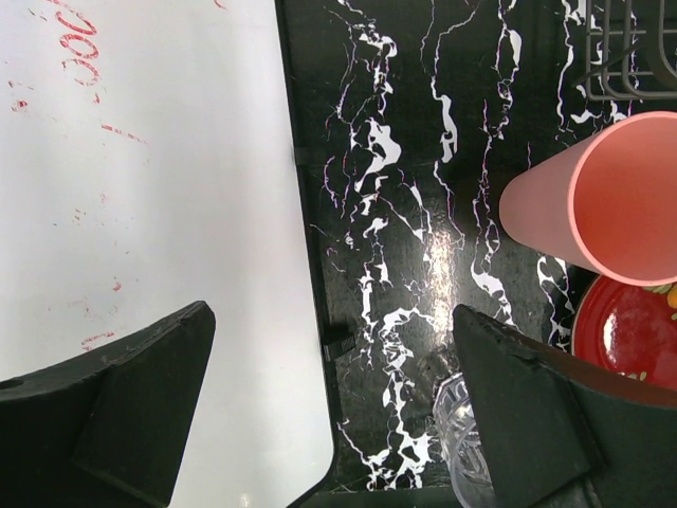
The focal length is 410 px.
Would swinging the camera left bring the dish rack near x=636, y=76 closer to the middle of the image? no
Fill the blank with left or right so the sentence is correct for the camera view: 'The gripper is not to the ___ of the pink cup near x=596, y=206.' right
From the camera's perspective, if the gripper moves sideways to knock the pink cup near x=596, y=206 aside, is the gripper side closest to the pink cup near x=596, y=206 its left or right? right
